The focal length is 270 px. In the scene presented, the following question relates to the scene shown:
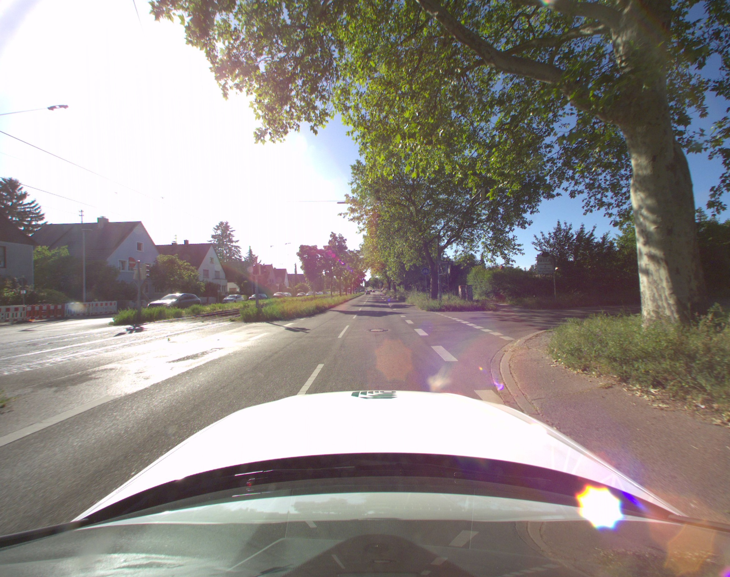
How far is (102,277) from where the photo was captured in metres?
27.3

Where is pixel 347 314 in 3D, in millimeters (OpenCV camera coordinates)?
(-1442, 1709, 17263)

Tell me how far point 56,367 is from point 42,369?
20cm

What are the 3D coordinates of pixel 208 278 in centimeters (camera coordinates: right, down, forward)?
(-2989, -148, 5043)

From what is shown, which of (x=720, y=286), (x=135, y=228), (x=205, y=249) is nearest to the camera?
(x=720, y=286)

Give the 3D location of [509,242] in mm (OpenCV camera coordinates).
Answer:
(11617, -3614, 22831)

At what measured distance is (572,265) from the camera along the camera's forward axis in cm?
1808

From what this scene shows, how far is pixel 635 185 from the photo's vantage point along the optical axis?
14.4 feet

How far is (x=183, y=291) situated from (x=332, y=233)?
73.3ft

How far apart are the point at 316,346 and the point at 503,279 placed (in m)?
17.1

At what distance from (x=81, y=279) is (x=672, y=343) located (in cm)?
4529

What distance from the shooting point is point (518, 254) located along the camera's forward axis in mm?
22274

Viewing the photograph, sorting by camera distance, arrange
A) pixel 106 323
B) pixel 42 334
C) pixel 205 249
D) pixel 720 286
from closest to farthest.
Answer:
pixel 42 334 → pixel 106 323 → pixel 720 286 → pixel 205 249

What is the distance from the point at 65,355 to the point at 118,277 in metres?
34.5

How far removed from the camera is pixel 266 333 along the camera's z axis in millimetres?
9839

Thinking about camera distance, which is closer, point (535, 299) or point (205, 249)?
point (535, 299)

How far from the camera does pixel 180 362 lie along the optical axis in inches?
234

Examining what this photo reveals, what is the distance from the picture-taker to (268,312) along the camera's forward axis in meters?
14.7

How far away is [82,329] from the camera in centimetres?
1239

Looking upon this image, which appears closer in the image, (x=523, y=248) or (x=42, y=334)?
(x=42, y=334)

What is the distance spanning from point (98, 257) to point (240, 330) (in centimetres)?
3330

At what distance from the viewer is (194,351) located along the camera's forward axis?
703cm

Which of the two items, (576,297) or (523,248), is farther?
(523,248)
